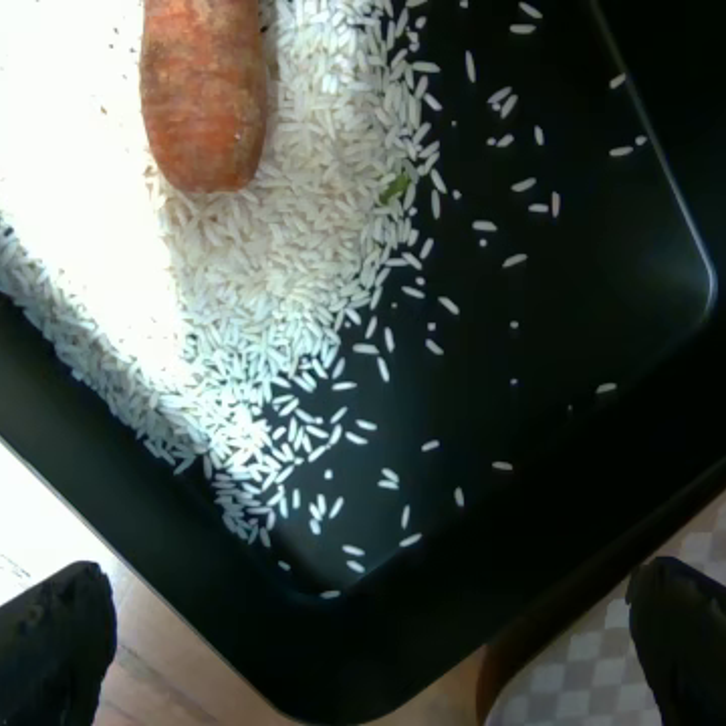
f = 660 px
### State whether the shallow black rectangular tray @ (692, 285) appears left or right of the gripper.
right

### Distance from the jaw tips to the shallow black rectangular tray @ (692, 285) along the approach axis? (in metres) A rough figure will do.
about 0.12 m

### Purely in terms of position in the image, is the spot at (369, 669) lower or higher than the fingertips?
lower

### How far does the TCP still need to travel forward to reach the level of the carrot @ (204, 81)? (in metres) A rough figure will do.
about 0.07 m

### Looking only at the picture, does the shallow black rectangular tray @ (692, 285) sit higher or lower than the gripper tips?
higher

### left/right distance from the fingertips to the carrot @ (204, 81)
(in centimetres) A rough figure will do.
3 cm left

